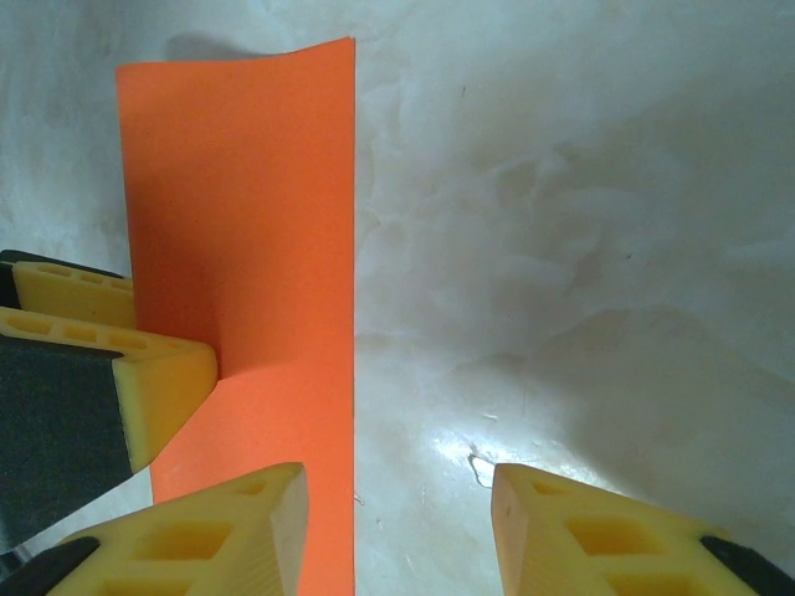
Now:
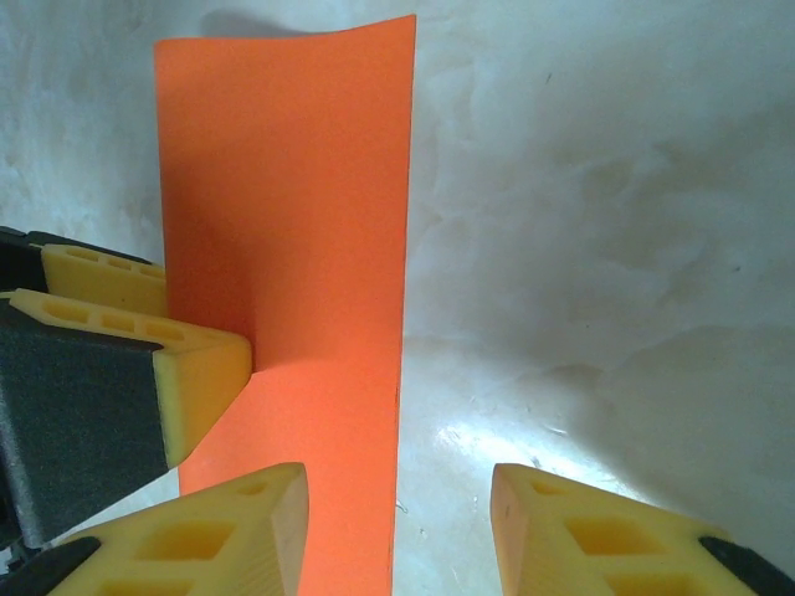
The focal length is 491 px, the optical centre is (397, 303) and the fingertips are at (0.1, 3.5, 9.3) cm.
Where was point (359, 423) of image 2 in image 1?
[319, 422]
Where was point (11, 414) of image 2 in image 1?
out of view
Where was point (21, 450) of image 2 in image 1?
out of view
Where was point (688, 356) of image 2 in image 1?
[594, 339]
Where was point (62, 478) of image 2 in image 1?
[27, 484]
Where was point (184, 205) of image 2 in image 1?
[148, 221]
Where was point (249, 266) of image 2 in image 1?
[211, 276]
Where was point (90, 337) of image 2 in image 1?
[51, 347]
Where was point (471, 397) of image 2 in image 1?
[414, 390]
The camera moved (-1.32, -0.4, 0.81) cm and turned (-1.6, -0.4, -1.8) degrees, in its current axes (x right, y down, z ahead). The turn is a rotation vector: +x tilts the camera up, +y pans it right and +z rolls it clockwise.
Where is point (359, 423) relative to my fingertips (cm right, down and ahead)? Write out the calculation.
Same point in image 1: (319, 422)
Lens distortion: small
Corrected for the turn = (319, 422) rotated by (1.6, 0.4, 1.8) degrees = (320, 405)
Disparity in x = 320 - 359 = -39 px
Pixels from centre = 320 - 397 = -77 px
Depth = (focal length · move right - pixels from centre · move ahead) / disparity = (491 · (-1.32) - (-77) · 0.81) / (-39) = (-648.12 - (-62.37)) / (-39) = -585.75 / (-39) = 15.0 cm
Right of the camera = (x - centre x) · depth / focal length = (359 - 397) · 15.0 / 491 = -1.2 cm
Down from the camera = (y - centre y) · depth / focal length = (423 - 303) · 15.0 / 491 = 3.7 cm
Offset = (right, down, depth) - fingertips = (-1.2, 3.7, 15.0) - (0.1, 3.5, 9.3) = (-1.3, 0.2, 5.7) cm
Would the fingertips close on that exact spot? no
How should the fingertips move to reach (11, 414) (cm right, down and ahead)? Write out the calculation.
Same point in image 1: out of view, so can't triangulate
Estimated depth ≈ 10.5 cm
Right of the camera = (x - centre x) · depth / focal length = (11 - 397) · 10.5 / 491 = -8.3 cm
Down from the camera = (y - centre y) · depth / focal length = (414 - 303) · 10.5 / 491 = 2.4 cm
Offset = (right, down, depth) - fingertips = (-8.3, 2.4, 10.5) - (0.1, 3.5, 9.3) = (-8.4, -1.1, 1.2) cm
Would the fingertips close on that exact spot? no
